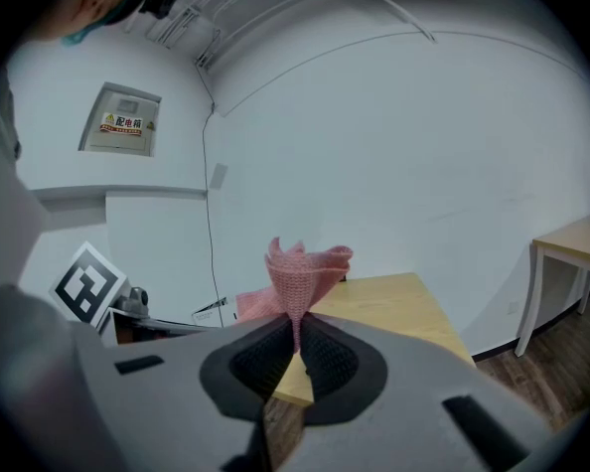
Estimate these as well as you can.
Order the spot at pixel x=226, y=300 and the spot at pixel x=376, y=158 by distance to the camera: which is closest? Answer in JSON.
Answer: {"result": "spot at pixel x=376, y=158"}
Order the spot at pixel x=172, y=189 and the spot at pixel x=297, y=315 by distance to the camera: which is closest? Answer in JSON.
Answer: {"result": "spot at pixel x=297, y=315"}
Order the spot at pixel x=287, y=319 and the spot at pixel x=198, y=293 by distance to the camera: which is closest? Answer in JSON.
Answer: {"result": "spot at pixel x=287, y=319"}
Please determine how far apart the spot at pixel x=287, y=319 and the spot at pixel x=297, y=315 are. Give it in m. Answer in JSON.
Answer: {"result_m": 0.007}
Checking: how far is the spot at pixel x=178, y=329 from my camera right now, in m? Answer in JSON.
Answer: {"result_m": 0.097}
